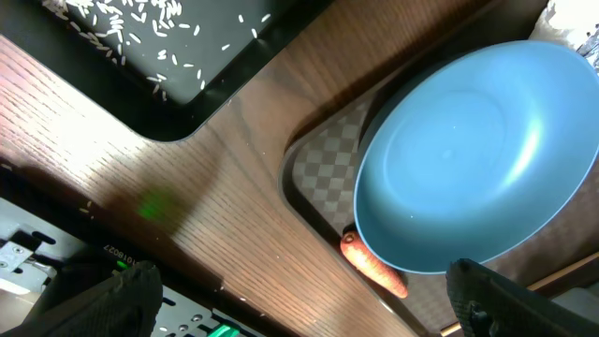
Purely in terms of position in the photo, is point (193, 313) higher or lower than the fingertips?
Lower.

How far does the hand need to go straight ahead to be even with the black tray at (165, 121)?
121 mm.

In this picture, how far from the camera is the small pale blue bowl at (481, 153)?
273 mm.

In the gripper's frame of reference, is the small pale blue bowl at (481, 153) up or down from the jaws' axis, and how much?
Down: 35 mm.

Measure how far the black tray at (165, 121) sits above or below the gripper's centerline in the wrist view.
Up: 13 mm.

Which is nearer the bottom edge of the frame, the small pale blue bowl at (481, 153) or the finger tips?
The finger tips.

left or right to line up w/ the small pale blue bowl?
Right.

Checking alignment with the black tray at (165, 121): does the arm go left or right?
Left.

